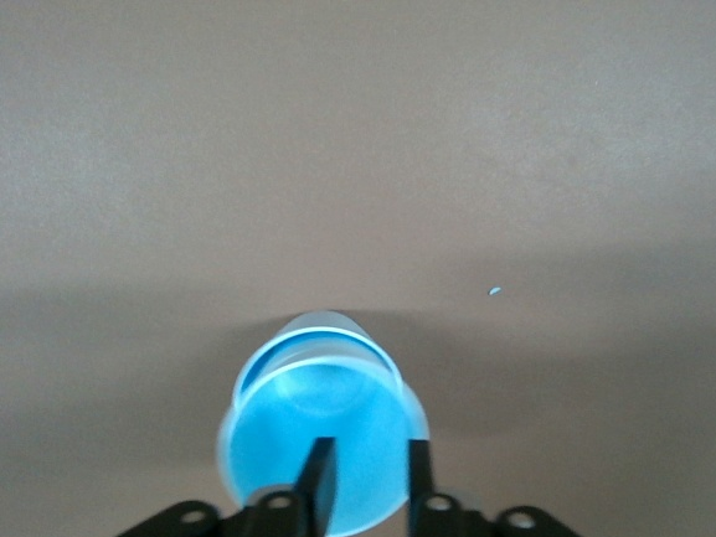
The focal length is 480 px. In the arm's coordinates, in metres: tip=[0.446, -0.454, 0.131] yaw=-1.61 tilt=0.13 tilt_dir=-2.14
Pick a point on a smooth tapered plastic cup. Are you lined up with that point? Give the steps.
Smooth tapered plastic cup: at (320, 378)
Spot straight below the gripper: (365, 430)
Offset right in the image ≈ -0.023 m
Offset up in the image ≈ 0.004 m
Image right, in the arm's axes = (cos(yaw), sin(yaw)) = (cos(-1.61), sin(-1.61)) = (-0.039, -0.999)
Image up, in the arm's axes = (-sin(yaw), cos(yaw)) = (0.999, -0.039)
Move = offset right × image right + offset up × image up = -0.023 × (-0.039, -0.999) + 0.004 × (0.999, -0.039) = (0.005, 0.023) m
Goal = tip + move = (0.446, -0.454) + (0.005, 0.023) = (0.451, -0.431) m
Length of the move = √(0.005² + 0.023²) = 0.024 m
Lined up (within 0.02 m)? 0.024 ≥ 0.02, so no
